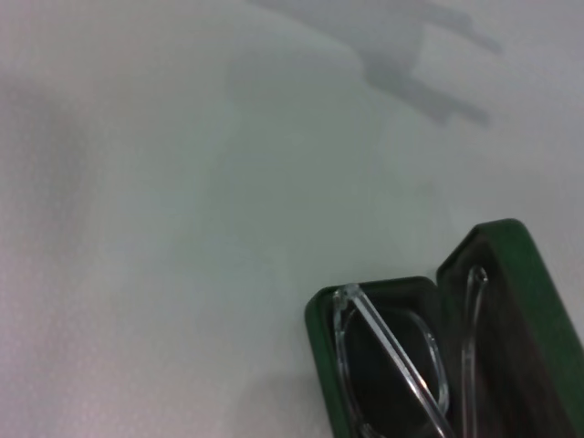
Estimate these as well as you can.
How much distance separates the camera from the surface at <170, 353>?
1) 0.119 m
2) 0.218 m
2
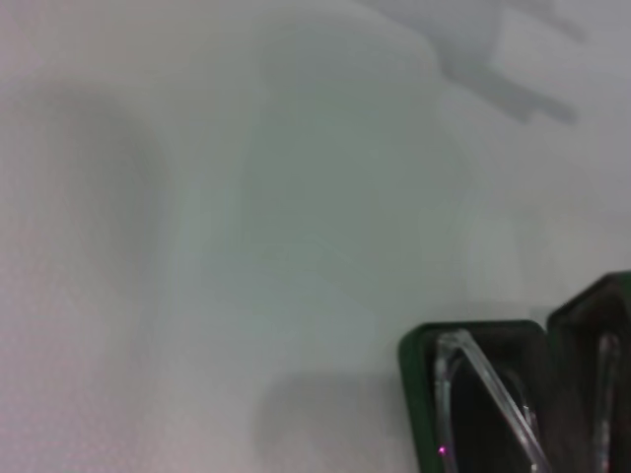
How much distance separates the camera from the case located at <418, 367>?
1) 0.233 m
2) 0.451 m
1
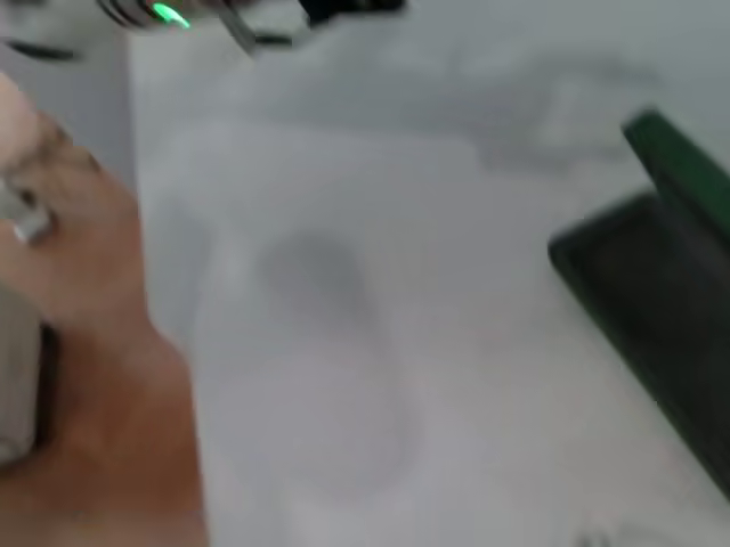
How much distance separates the camera from the case located at <655, 295>?
1) 0.334 m
2) 0.032 m
3) 0.152 m
4) 0.069 m
1
